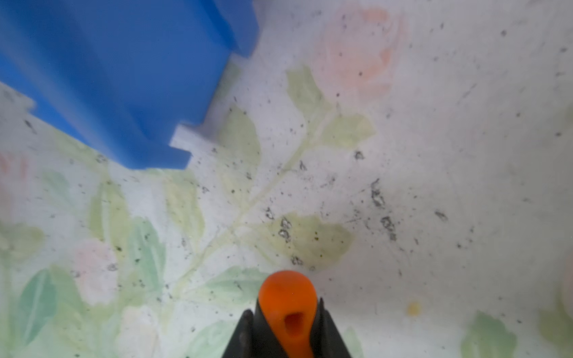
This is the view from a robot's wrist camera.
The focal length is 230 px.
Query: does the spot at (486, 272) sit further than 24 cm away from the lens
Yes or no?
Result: no
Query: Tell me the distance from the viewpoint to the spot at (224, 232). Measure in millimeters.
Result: 128
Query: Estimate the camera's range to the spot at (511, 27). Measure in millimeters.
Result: 107
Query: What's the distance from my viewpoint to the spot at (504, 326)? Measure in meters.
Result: 0.112
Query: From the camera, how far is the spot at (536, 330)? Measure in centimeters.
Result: 11.0
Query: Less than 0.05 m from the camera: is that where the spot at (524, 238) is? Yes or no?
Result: no
